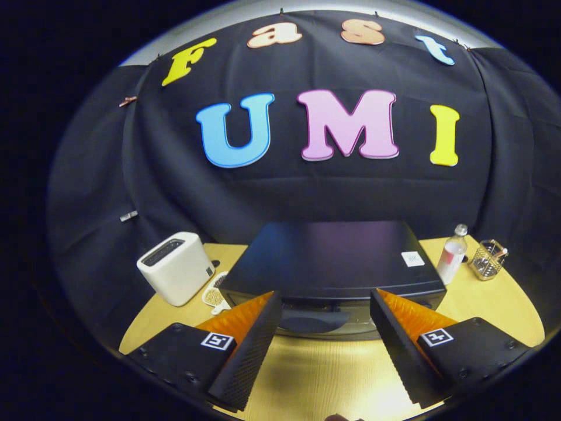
Estimate the camera's range to pixel [246, 182]. -> roughly 76.8 cm
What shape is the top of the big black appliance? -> Flat and roughly rectangular.
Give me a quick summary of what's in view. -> A two-jaw gripper faces a black box-shaped appliance on a wooden table, with a white toaster, a bottle and a small wire holder nearby and colorful letters on a dark cloth backdrop.
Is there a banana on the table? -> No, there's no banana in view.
From the viewpoint of this shot, is the pale cap at [461, 230] under 20 cm away? Write 1 for yes and 0 for no. -> 0
Tell me the distance between the camera and pixel [288, 95]. -> roughly 61.4 cm
How far is the white rounded plastic two-slot toaster at [176, 267] from me, looking through this camera? -> roughly 44.4 cm
